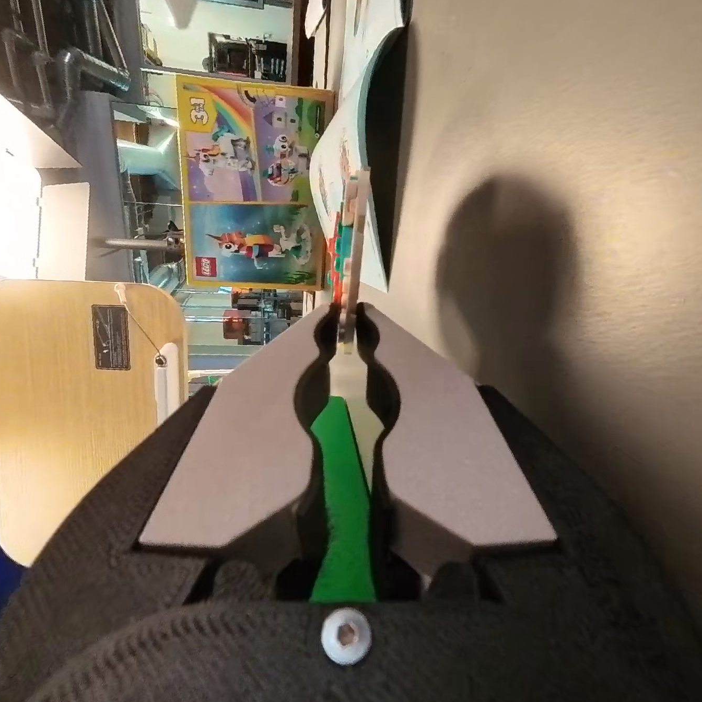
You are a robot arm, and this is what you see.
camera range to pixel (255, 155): 40.1 centimeters.
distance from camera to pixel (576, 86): 8.5 centimeters.
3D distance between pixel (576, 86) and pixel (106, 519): 11.8 centimeters.
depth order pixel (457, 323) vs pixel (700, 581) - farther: Pixel (457, 323).
